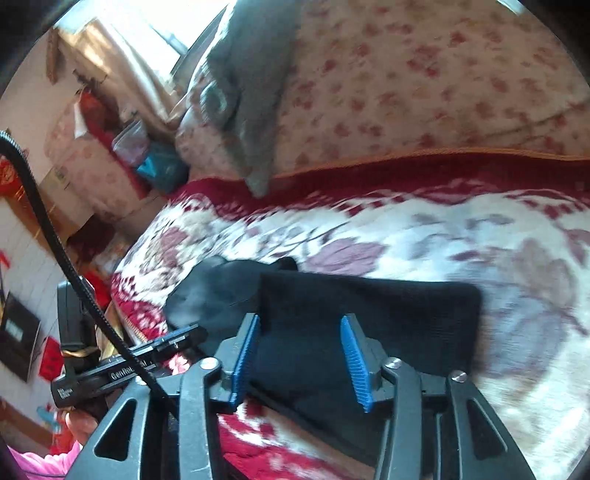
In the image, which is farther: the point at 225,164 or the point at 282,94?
the point at 225,164

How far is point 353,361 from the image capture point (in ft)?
0.294

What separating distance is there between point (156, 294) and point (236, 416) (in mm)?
433

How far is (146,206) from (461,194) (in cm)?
163.1

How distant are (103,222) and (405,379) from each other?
66.09 inches

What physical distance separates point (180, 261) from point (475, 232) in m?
0.603

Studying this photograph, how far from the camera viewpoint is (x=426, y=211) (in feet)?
0.770

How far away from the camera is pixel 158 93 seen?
0.657 meters

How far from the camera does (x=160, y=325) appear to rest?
43.0 cm

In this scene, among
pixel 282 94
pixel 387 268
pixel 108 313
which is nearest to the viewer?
pixel 387 268

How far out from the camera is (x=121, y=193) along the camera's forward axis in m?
1.158

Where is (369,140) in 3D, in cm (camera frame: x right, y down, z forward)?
(12.5, -21.0, 34.0)

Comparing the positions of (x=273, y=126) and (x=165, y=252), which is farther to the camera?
(x=165, y=252)

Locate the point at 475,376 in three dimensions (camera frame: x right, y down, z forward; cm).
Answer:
(11.5, 7.4, 9.9)

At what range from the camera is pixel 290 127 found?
0.431 meters

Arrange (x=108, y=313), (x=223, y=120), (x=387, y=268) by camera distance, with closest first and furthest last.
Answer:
(x=387, y=268) < (x=223, y=120) < (x=108, y=313)

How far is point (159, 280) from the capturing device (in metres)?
0.510

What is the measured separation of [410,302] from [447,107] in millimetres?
316

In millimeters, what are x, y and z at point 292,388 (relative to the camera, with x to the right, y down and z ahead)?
(-3, 92, 148)

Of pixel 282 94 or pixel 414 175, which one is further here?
pixel 282 94

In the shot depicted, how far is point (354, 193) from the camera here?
0.357 m

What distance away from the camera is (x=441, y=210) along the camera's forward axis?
0.727ft

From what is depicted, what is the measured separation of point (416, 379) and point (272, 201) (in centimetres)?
49.6
